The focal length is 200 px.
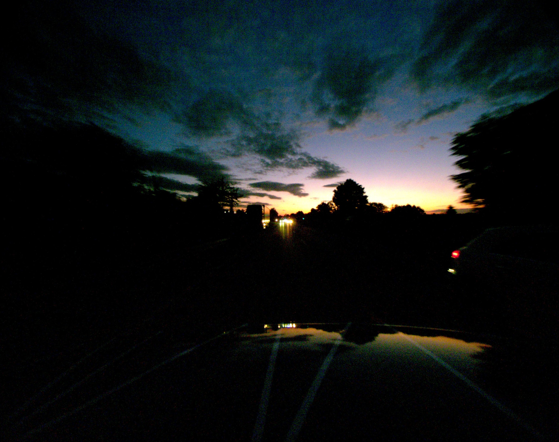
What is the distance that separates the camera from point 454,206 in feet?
111

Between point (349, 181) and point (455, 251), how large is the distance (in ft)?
202

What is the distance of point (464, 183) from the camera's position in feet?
68.8

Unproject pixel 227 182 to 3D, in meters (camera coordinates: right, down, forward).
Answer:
(-10.80, -8.03, 42.21)

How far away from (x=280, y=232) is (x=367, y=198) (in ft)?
159

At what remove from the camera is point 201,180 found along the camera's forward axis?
39.5 metres

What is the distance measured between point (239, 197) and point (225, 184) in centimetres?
385

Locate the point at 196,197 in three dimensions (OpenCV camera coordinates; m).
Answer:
(-16.14, -4.60, 39.40)

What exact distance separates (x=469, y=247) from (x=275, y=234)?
61.5 ft

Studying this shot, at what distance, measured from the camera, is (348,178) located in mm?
60594

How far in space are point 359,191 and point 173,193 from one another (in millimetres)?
49125

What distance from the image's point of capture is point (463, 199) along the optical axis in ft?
69.3

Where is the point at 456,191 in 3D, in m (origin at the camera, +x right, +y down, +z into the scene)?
(19.49, -3.21, 21.90)

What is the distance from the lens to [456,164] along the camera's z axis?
20326mm

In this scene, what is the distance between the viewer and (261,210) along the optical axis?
29914 millimetres

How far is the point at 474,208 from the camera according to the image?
21.5 metres

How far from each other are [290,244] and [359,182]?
55474 millimetres

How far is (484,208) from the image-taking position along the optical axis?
67.4 ft
